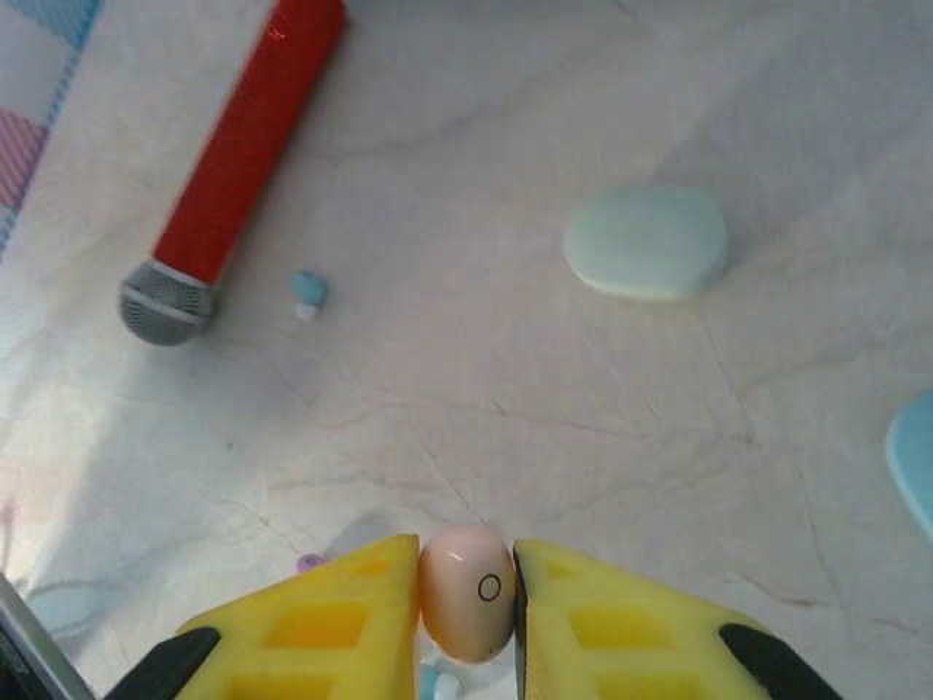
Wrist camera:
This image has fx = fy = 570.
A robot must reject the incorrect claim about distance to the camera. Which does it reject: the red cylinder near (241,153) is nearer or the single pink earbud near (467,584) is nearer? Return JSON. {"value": "the red cylinder is nearer"}
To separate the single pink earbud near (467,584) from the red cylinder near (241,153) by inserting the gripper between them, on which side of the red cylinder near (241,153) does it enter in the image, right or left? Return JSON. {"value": "right"}
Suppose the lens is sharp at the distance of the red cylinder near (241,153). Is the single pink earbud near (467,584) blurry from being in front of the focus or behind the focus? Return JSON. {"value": "in front of the focus"}
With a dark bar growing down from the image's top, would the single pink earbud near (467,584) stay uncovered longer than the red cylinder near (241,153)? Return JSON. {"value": "yes"}
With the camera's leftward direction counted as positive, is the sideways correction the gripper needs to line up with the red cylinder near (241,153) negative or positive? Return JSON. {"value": "positive"}
